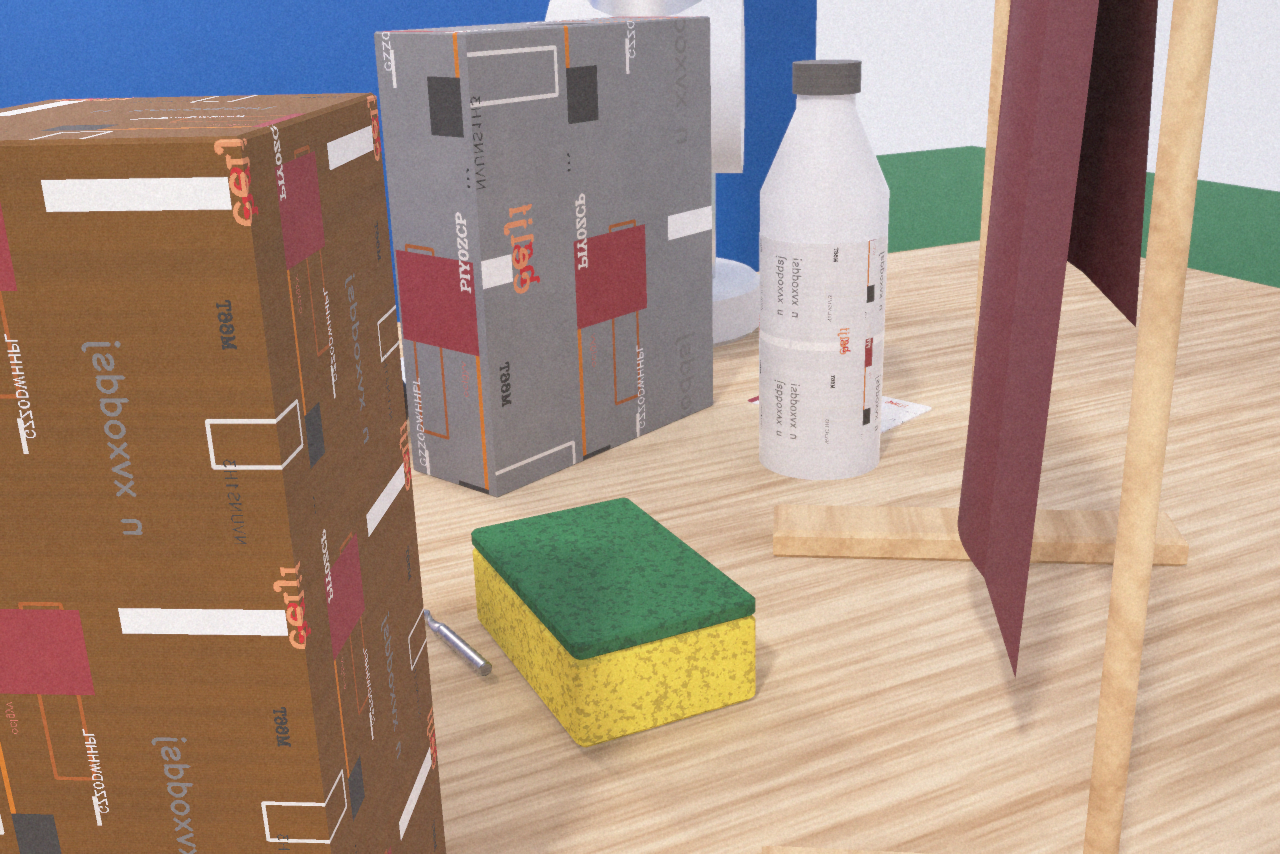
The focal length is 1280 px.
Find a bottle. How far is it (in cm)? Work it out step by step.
Position in the image: (822, 284)
Edges: (820, 479), (826, 60)
Size in the image = √((826 - 820)² + (479 - 60)²) = 419 px
True size ≈ 18.7 cm
Distance from the camera = focal length · true size / size in the image = 1280 · 18.7 / 419 = 57.1 cm
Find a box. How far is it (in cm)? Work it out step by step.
Position in the image: (548, 237)
Edges: (541, 21), (569, 466)
Size in the image = √((569 - 541)² + (466 - 21)²) = 446 px
True size ≈ 20.5 cm
Distance from the camera = focal length · true size / size in the image = 1280 · 20.5 / 446 = 58.8 cm
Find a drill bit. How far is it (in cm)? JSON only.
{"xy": [458, 645], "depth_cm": 44.7}
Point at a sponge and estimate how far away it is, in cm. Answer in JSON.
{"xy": [614, 619], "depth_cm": 39.3}
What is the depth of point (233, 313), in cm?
20.1
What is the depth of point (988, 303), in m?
0.41
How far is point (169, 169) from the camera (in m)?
0.20
